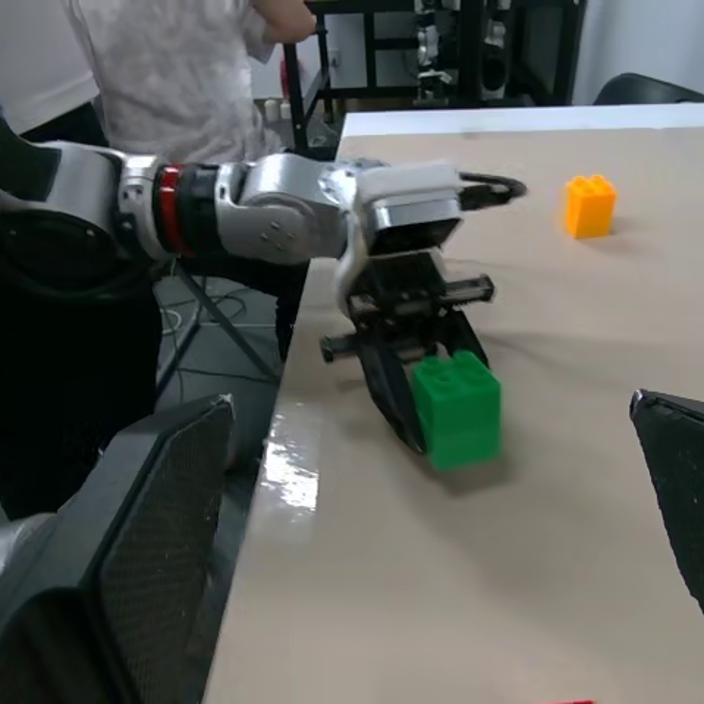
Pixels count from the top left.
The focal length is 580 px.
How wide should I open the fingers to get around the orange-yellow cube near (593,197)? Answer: 1.4 in
